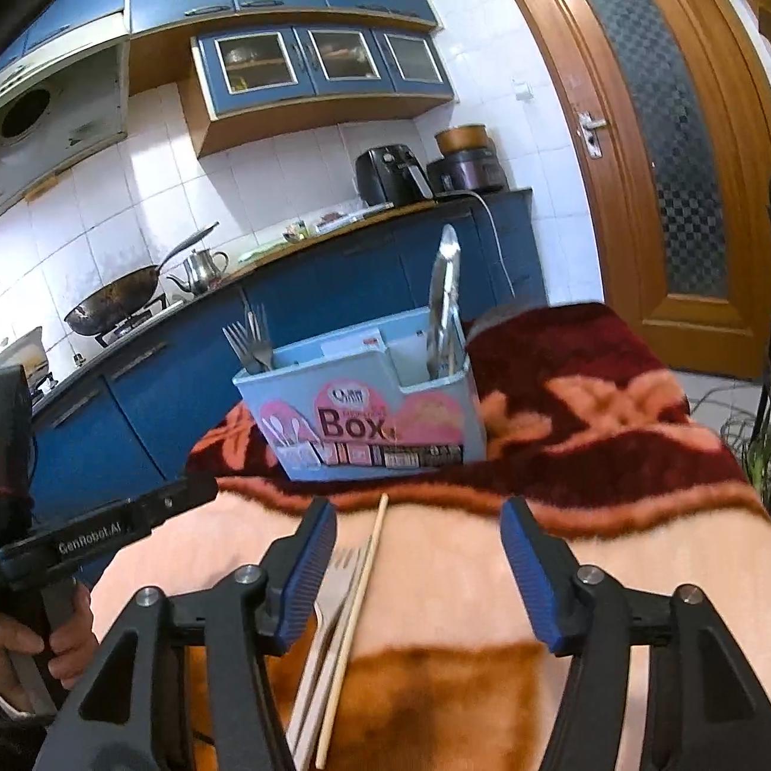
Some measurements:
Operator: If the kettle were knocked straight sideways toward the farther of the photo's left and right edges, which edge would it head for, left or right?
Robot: Right.
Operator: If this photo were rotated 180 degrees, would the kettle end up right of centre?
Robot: Yes.
